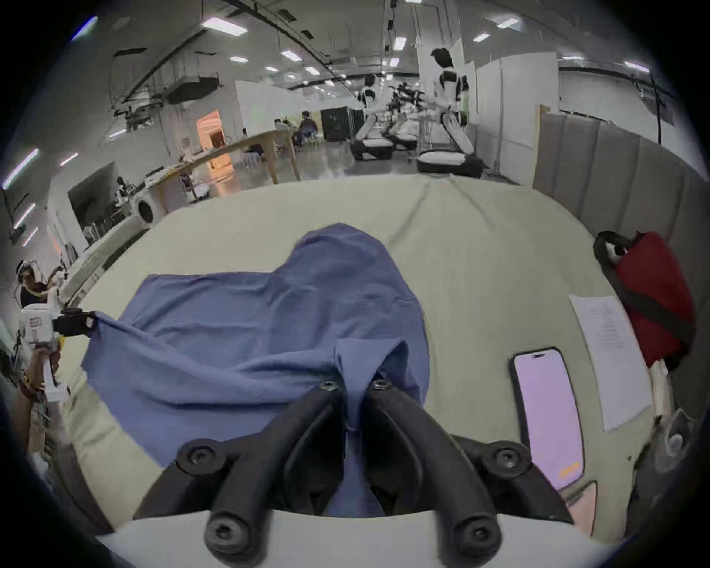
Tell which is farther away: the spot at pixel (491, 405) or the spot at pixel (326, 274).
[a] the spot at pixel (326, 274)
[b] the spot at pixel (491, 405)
[a] the spot at pixel (326, 274)
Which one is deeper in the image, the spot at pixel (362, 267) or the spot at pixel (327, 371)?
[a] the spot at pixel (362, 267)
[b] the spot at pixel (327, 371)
[a] the spot at pixel (362, 267)
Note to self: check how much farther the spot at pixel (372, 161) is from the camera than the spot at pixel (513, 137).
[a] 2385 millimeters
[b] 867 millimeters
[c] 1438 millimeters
[c] 1438 millimeters
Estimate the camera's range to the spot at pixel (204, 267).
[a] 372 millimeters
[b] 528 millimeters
[a] 372 millimeters
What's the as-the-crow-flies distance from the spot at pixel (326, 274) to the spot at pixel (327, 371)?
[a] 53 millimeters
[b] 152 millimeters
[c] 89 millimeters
[b] 152 millimeters
